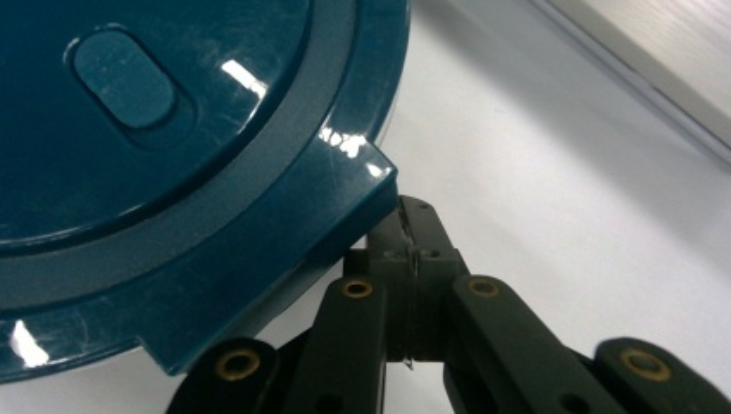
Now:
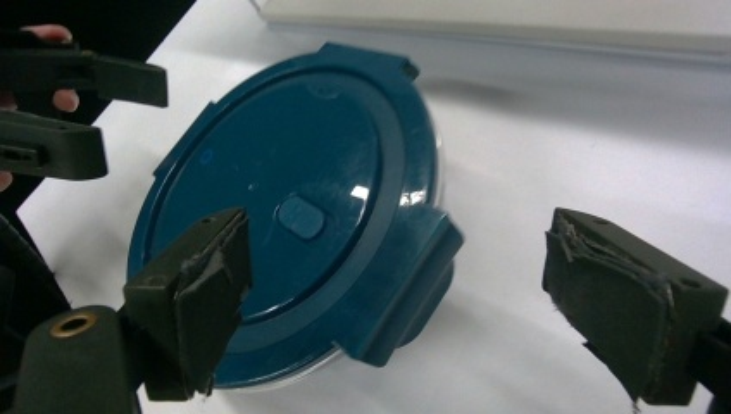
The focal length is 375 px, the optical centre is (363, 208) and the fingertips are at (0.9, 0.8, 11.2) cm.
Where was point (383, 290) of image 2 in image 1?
[258, 267]
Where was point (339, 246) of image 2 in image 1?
[194, 161]
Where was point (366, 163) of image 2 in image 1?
[282, 26]
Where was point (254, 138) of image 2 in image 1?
out of view
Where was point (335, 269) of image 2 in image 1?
[174, 201]
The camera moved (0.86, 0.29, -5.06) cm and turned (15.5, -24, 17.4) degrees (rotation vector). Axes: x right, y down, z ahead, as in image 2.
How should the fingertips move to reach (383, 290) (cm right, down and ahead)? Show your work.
Match in image 1: (258, 267)
Lens distortion: small
Without the rotation = (258, 267) rotated by (-15.5, 24, -17.4) degrees = (455, 383)
Shift in y = 383 − 290 = 93 px
Pixels from centre = 383 − 208 = 175 px
Depth = (focal length × move down − pixels from centre × move ahead) ÷ shift = (375 × 0.29 − 175 × (-5.06)) ÷ 93 = (108.75 − (-885.5)) ÷ 93 = 994.25 ÷ 93 = 10.7 cm
Right of the camera = (x − centre x) × depth ÷ focal length = (383 − 363) × 10.7 ÷ 375 = 0.6 cm
Down from the camera = (y − centre y) × depth ÷ focal length = (290 − 208) × 10.7 ÷ 375 = 2.3 cm
Offset = (right, down, depth) − fingertips = (0.6, 2.3, 10.7) − (0.9, 0.8, 11.2) = (-0.3, 1.5, -0.5) cm
Is that point where the fingertips would close? maybe
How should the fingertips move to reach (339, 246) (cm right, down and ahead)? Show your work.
Match in image 1: (194, 161)
Lens distortion: small
Without the rotation = (194, 161) rotated by (-15.5, 24, -17.4) degrees = (368, 289)
Shift in y = 289 − 246 = 43 px
Pixels from centre = 289 − 208 = 81 px
Depth = (focal length × move down − pixels from centre × move ahead) ÷ shift = (375 × 0.29 − 81 × (-5.06)) ÷ 43 = (108.75 − (-409.86)) ÷ 43 = 518.61 ÷ 43 = 12.1 cm
Right of the camera = (x − centre x) × depth ÷ focal length = (339 − 363) × 12.1 ÷ 375 = -0.8 cm
Down from the camera = (y − centre y) × depth ÷ focal length = (246 − 208) × 12.1 ÷ 375 = 1.2 cm
Offset = (right, down, depth) − fingertips = (-0.8, 1.2, 12.1) − (0.9, 0.8, 11.2) = (-1.7, 0.4, 0.9) cm
Is that point where the fingertips would close? maybe
